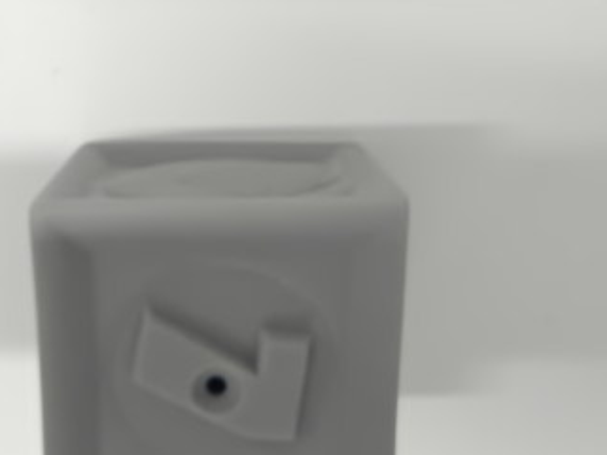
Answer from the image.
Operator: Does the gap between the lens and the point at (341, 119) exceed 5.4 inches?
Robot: yes
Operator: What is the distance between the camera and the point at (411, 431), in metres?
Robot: 0.204 metres
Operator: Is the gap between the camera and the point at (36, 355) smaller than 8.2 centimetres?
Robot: no
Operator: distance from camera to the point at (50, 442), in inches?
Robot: 5.5 inches
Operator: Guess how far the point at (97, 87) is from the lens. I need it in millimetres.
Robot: 182 millimetres
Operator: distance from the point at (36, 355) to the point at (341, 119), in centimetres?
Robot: 7.9 centimetres
